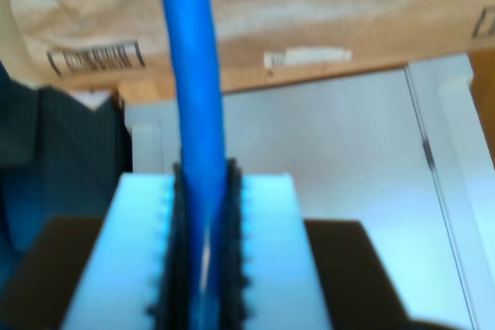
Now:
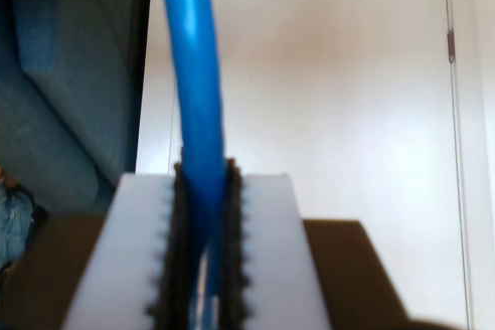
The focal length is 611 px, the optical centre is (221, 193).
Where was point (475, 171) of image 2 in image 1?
[477, 275]
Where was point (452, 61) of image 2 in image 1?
[432, 168]
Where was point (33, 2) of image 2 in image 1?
[22, 182]
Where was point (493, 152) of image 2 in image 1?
[491, 253]
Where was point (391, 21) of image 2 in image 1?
[367, 138]
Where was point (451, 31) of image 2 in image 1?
[426, 141]
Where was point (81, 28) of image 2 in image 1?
[70, 195]
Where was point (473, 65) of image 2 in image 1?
[454, 170]
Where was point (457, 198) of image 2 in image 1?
[465, 305]
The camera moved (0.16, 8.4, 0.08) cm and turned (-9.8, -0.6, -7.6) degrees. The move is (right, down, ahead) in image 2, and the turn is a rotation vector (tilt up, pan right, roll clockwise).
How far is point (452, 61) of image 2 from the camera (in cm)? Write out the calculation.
Match in image 1: (432, 168)
Lens distortion: small
With the camera's turn undone = (432, 168) rotated by (9.8, 0.6, 7.6) degrees = (452, 91)
Disparity in y = 91 − 61 = 30 px
Pixels from centre = 91 − 193 = -102 px
Depth = (focal length × move down − pixels from centre × move ahead) ÷ disparity = (611 × 8.4 − (-102) × 0.08) ÷ 30 = (5132.4 − (-8.16)) ÷ 30 = 5140.56 ÷ 30 = 171.4 cm
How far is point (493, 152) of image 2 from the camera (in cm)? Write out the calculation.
Match in image 1: (491, 253)
Lens distortion: small
With the camera's turn undone = (491, 253) rotated by (9.8, 0.6, 7.6) degrees = (493, 184)
Disparity in y = 184 − 152 = 32 px
Pixels from centre = 184 − 193 = -9 px
Depth = (focal length × move down − pixels from centre × move ahead) ÷ disparity = (611 × 8.4 − (-9) × 0.08) ÷ 32 = (5132.4 − (-0.72)) ÷ 32 = 5133.12 ÷ 32 = 160.4 cm
